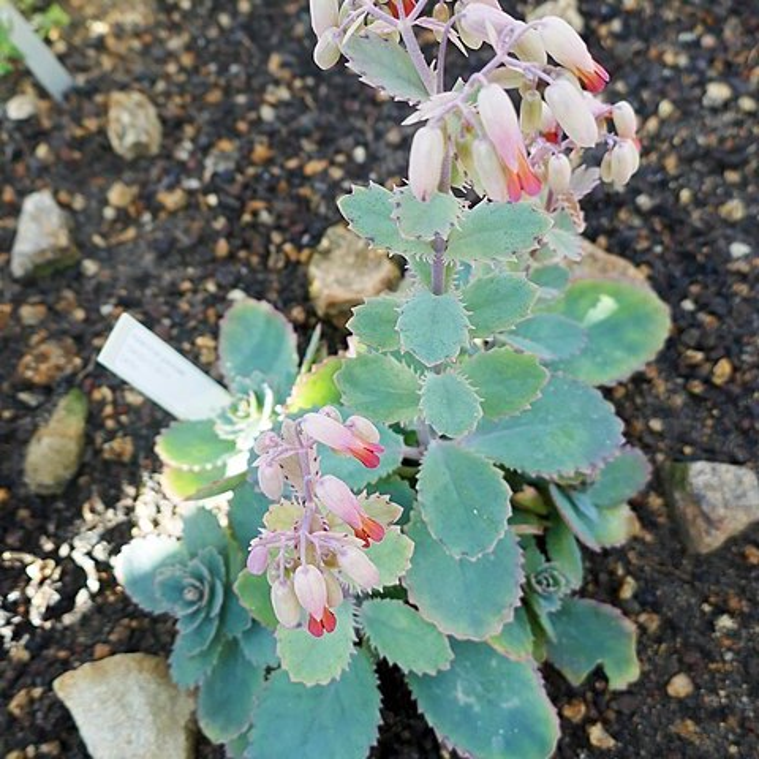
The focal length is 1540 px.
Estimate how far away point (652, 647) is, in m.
0.593
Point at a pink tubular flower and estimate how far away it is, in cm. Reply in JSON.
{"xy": [506, 141], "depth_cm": 40.7}
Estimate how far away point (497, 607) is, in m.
0.520
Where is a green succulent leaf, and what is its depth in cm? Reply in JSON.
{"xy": [554, 432], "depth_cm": 54.3}
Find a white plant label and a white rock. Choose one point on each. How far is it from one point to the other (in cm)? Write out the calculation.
White plant label: at (160, 372), depth ≈ 58.2 cm
White rock: at (347, 274), depth ≈ 65.3 cm
Offset across the image ≈ 8.1 cm
Depth offset = 65.3 - 58.2 = 7.1 cm
Distance = sqrt(offset across the image^2 + depth offset^2) = sqrt(8.1^2 + 7.1^2) = 10.8 cm
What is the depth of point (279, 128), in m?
0.701
